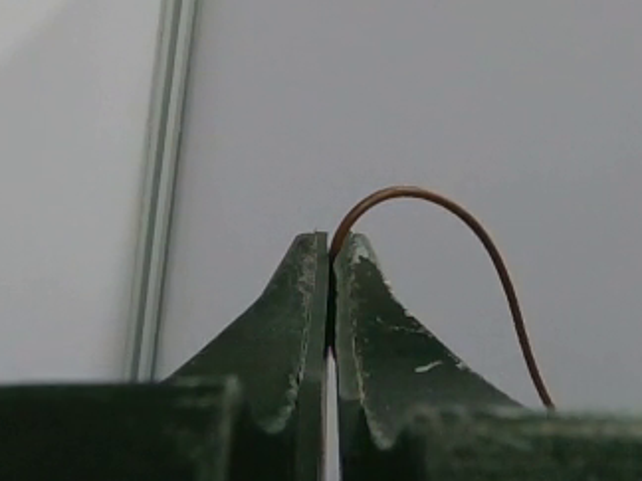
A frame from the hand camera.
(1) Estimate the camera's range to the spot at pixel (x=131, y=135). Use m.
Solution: Its depth is about 0.816 m.
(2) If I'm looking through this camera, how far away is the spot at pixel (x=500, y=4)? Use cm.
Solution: Estimated at 71.8 cm.
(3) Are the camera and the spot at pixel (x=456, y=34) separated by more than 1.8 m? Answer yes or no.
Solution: no
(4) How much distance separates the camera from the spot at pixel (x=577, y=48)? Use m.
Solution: That's 0.697 m.
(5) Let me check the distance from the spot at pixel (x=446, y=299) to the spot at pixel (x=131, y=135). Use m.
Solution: approx 0.368 m
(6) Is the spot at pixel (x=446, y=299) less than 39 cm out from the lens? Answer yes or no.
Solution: no
